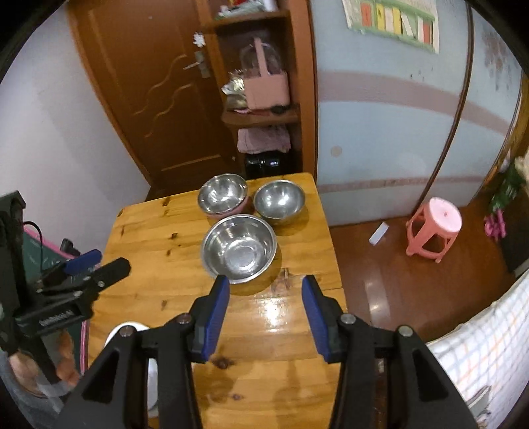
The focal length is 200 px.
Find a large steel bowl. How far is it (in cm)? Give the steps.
Pixel: (223, 192)
Opposite edges: (199, 206), (245, 181)
Size in pixels = sqrt((245 - 199)**2 + (206 - 181)**2) = 52 px
Real size ~ 12.1 cm
Distance = focal length * real size / size in pixels = 200 * 12.1 / 52 = 46.5 cm
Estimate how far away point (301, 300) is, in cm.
35.6
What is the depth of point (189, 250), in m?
0.46
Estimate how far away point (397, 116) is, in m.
0.59
